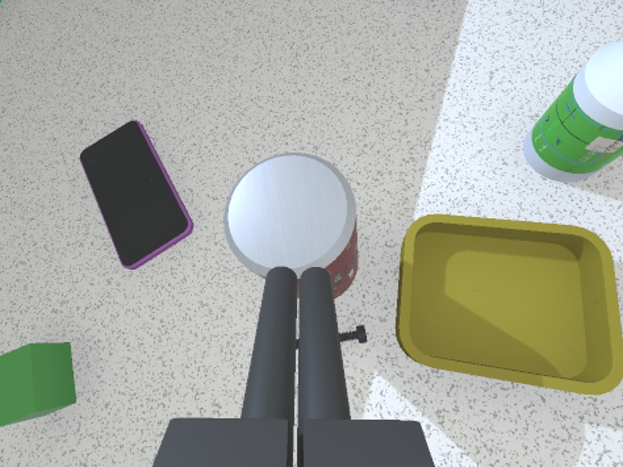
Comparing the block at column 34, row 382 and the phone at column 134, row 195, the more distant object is the phone.
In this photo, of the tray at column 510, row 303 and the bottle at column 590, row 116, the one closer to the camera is the bottle.
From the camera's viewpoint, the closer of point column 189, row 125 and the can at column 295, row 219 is the can at column 295, row 219.
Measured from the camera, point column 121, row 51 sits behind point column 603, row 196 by 4.8 in.
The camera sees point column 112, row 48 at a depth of 15.0 in.
